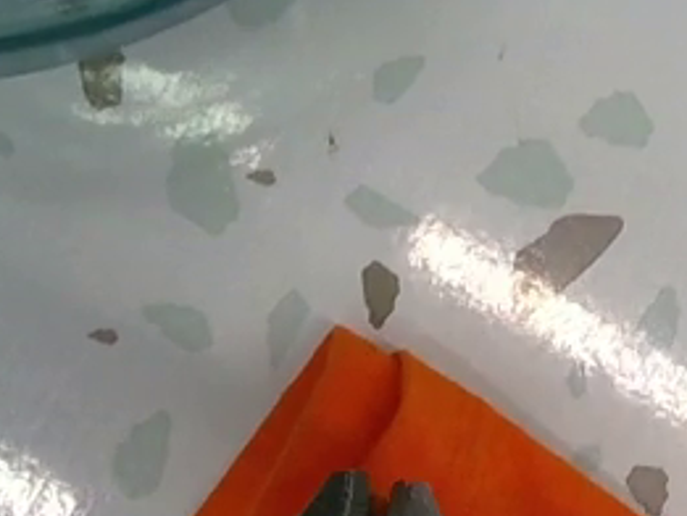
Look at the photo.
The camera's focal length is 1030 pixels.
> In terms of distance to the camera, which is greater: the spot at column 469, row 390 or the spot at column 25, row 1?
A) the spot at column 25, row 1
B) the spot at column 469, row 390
B
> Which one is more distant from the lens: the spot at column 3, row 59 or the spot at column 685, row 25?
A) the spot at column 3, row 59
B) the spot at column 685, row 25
B
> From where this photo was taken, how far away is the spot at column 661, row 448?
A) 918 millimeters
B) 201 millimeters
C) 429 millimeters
B
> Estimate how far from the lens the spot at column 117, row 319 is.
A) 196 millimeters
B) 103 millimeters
A
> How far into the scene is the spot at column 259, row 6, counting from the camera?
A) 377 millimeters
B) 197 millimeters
B
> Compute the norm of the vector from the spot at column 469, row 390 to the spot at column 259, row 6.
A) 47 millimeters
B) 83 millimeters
B
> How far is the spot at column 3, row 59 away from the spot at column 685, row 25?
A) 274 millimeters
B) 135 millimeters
B
